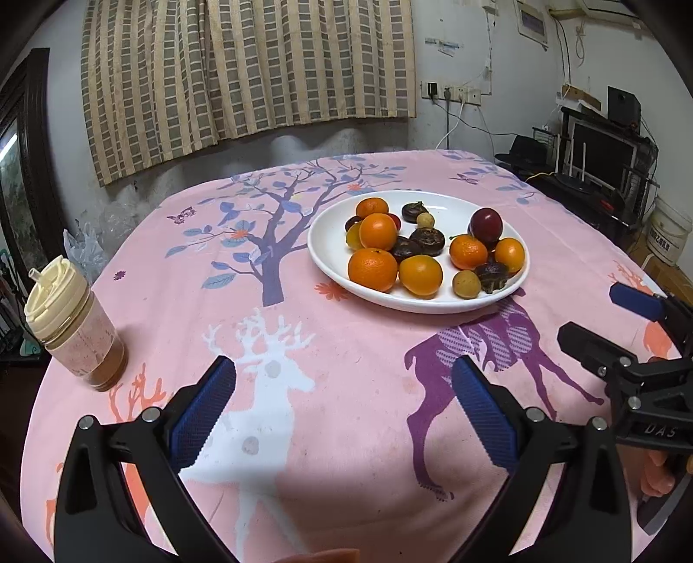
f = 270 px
Relative to the camera, the surface at (452, 287) sits at a depth of 248 millimetres.
In this image, the depth of the surface at (203, 258) is roughly 334 millimetres.
In this image, the depth of the surface at (444, 461) is roughly 133 millimetres.
From the lens, the surface at (311, 176) is about 542 millimetres away.
The camera is separated from the surface at (275, 159) by 1006 millimetres.
The distance from the camera to the surface at (438, 467) is 131 millimetres.
Relative to the camera, the surface at (271, 98) sits at a depth of 804 millimetres.
Measured point to point, the surface at (311, 176) and the surface at (452, 287) are 417 millimetres apart.
